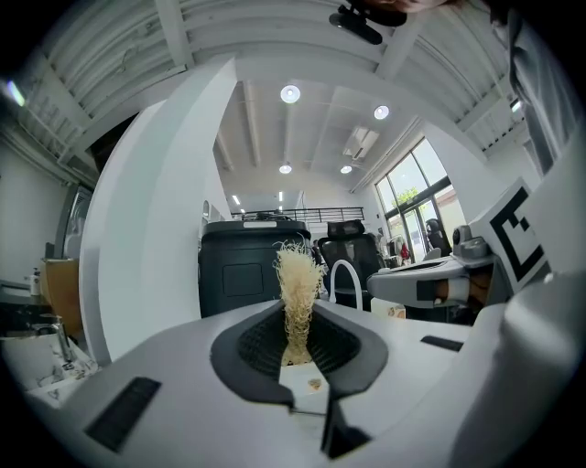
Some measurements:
Looking at this photo, what's the depth of the spot at pixel [257, 135]? Answer in a sentence. Answer: The range from the camera to the spot at pixel [257, 135] is 13.7 ft.
How far away from the viewer does the spot at pixel [341, 127] sit? Answer in a sentence. Answer: Along the camera's viewing axis, the spot at pixel [341, 127] is 12.5 ft out.
Give the 3D distance separating the spot at pixel [340, 146] and the spot at pixel [398, 228]. Answer in a sentence. Answer: As the crow flies, the spot at pixel [340, 146] to the spot at pixel [398, 228] is 13.0 ft.
Estimate the distance between the camera and the spot at pixel [340, 146]. Answer in a sentence. Answer: The distance between the lens and the spot at pixel [340, 146] is 15.1 ft.
How much farther into the scene does the spot at pixel [398, 228] lie than the spot at pixel [343, 277]? Answer in a sentence. Answer: The spot at pixel [398, 228] is farther from the camera than the spot at pixel [343, 277] by 12.6 ft.
Please give distance of the spot at pixel [343, 277] from the spot at pixel [257, 135]. Answer in a sentence. Answer: The spot at pixel [343, 277] and the spot at pixel [257, 135] are 17.0 ft apart.
Where along the depth axis is the spot at pixel [406, 150], counting from the camera? Answer in a sentence. Answer: As far as I can tell, the spot at pixel [406, 150] is 11.4 ft from the camera.
